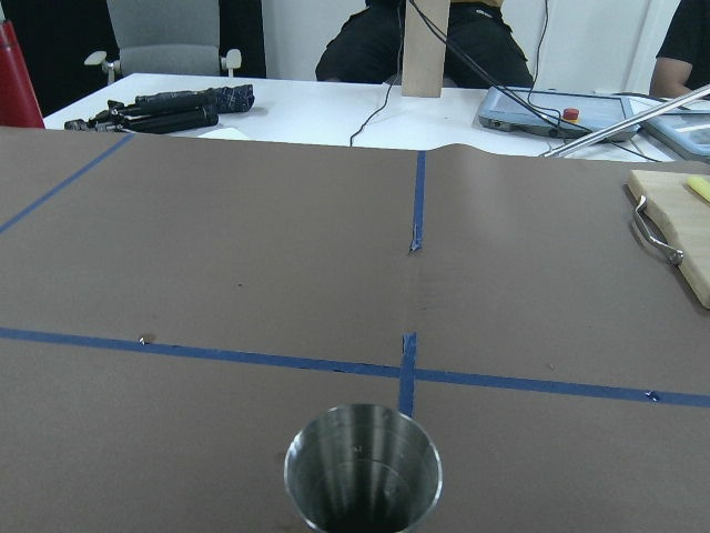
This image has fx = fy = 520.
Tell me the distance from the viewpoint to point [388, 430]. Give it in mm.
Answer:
Around 171mm.
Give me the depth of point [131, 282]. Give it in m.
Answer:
Around 0.432m.
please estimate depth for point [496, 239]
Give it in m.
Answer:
Around 0.492m.
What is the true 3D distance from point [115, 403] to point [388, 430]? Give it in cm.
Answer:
Around 22.6cm.
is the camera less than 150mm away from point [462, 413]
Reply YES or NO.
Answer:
NO.
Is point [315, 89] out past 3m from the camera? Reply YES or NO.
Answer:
NO.
